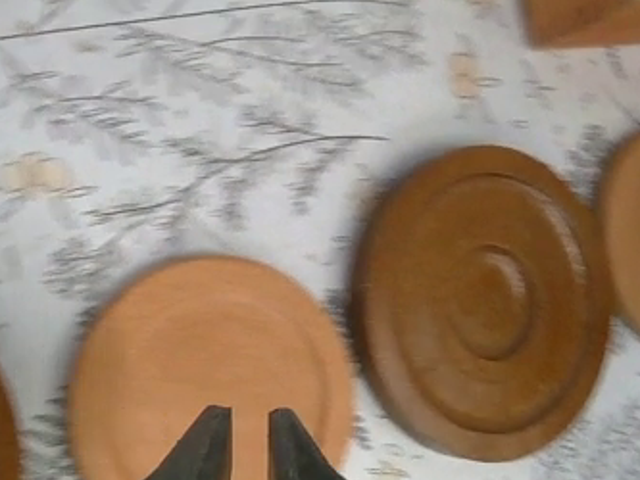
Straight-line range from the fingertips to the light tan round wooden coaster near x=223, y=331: 74 millimetres.
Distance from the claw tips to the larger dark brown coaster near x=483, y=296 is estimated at 140 millimetres.
